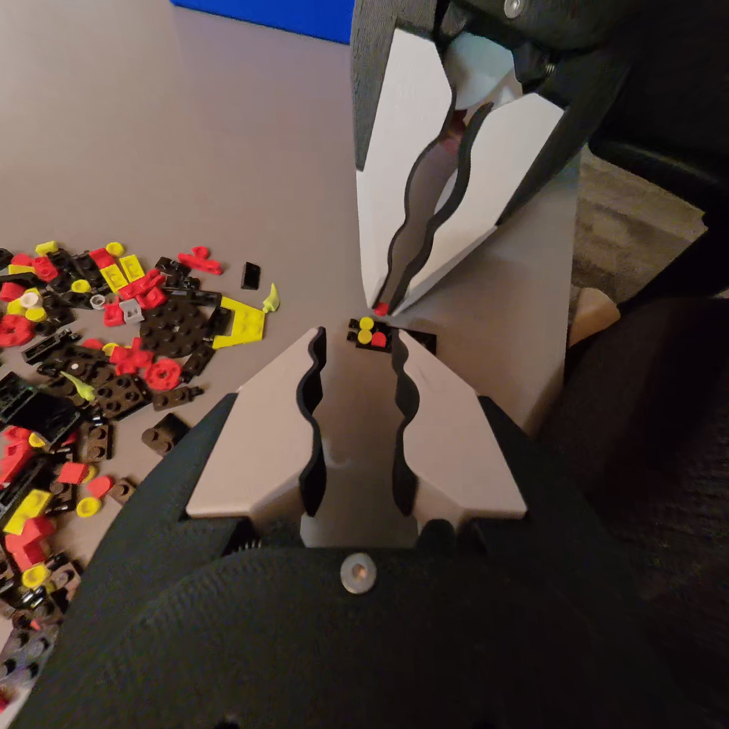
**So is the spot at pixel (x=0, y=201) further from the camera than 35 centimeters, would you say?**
no

